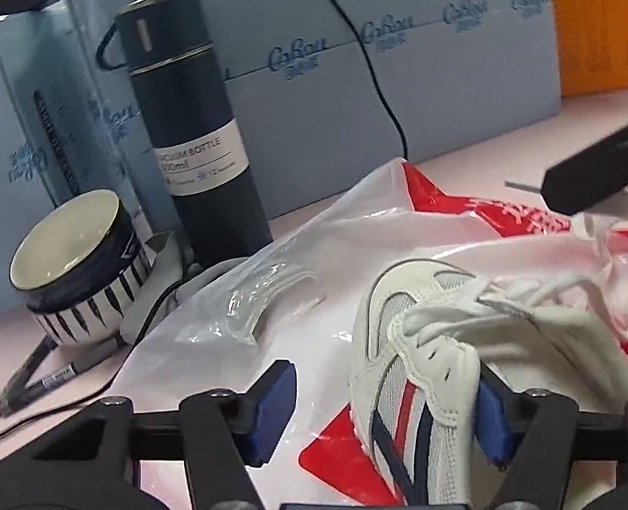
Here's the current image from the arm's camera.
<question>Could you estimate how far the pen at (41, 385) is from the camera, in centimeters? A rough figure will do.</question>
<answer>roughly 33 centimeters</answer>
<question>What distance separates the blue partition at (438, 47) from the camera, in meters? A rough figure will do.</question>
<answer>roughly 0.44 meters</answer>
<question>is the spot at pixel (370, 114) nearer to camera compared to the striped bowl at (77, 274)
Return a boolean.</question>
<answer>false</answer>
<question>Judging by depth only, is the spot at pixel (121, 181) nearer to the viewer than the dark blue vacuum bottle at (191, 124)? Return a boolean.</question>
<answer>false</answer>
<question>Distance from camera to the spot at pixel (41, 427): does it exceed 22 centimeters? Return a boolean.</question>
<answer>true</answer>
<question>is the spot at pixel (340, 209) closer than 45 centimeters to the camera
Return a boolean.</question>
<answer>true</answer>
